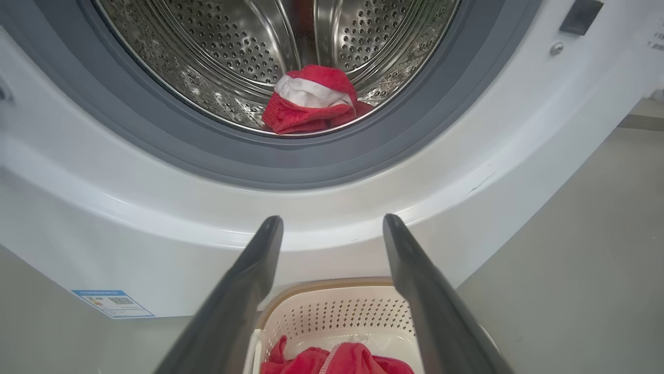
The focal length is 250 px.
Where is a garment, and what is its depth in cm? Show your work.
Location: (314, 104)
Opposite edges: (303, 68), (322, 129)
Size in the image = √((322 - 303)² + (129 - 68)²) = 64 px
Real size ≈ 7.0 cm
Depth = focal length × real size / size in the image = 250 × 7.0 / 64 = 27.3 cm
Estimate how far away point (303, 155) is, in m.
0.265
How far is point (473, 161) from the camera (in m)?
0.261
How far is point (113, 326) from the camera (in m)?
0.438
